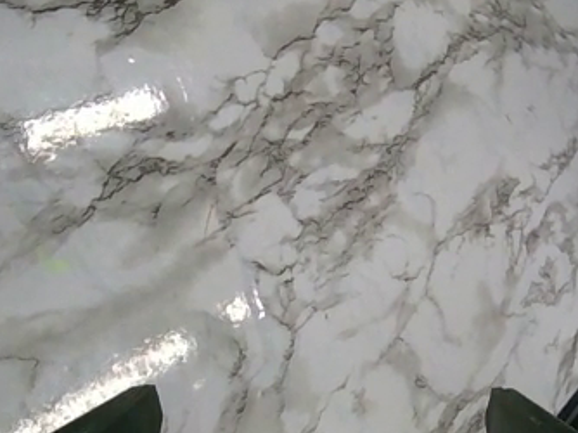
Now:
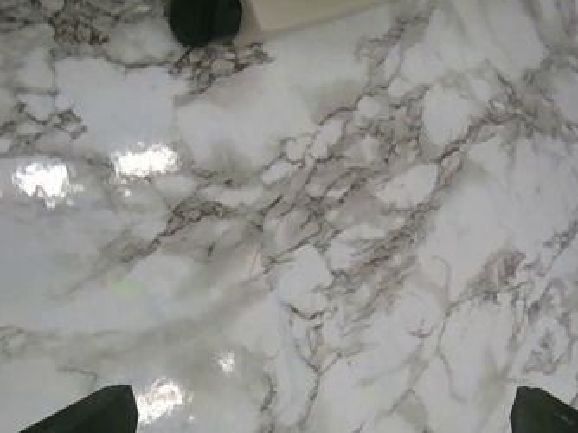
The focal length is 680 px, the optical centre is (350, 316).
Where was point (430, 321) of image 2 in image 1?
[415, 262]
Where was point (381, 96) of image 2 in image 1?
[343, 19]
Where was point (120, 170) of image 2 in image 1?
[40, 132]
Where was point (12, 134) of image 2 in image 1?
out of view
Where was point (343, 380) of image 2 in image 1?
[321, 335]
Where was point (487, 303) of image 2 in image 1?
[479, 237]
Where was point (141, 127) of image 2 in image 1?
[59, 81]
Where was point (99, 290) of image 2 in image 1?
[30, 268]
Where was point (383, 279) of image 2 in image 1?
[359, 223]
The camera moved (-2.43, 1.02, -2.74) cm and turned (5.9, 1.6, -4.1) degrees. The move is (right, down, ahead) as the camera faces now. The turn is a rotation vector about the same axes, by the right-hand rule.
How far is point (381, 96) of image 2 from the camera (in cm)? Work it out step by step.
In image 1: (343, 19)
Lens distortion: small
Corrected for the turn = (343, 19) rotated by (-5.9, -1.6, 4.1) degrees = (343, 99)
Shift in x = 343 − 381 = -38 px
Pixels from centre = 343 − 350 = -7 px
Depth = (focal length × move right − pixels from centre × move ahead) / shift = (680 × (-2.43) − (-7) × (-2.74)) / (-38) = (-1652.4 − 19.18) / (-38) = -1671.58 / (-38) = 44.0 cm
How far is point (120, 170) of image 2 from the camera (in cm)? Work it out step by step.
In image 1: (40, 132)
Lens distortion: small
Corrected for the turn = (40, 132) rotated by (-5.9, -1.6, 4.1) degrees = (36, 182)
Shift in x = 36 − 120 = -84 px
Pixels from centre = 36 − 350 = -314 px
Depth = (focal length × move right − pixels from centre × move ahead) / shift = (680 × (-2.43) − (-314) × (-2.74)) / (-84) = (-1652.4 − 860.36) / (-84) = -2512.76 / (-84) = 29.9 cm
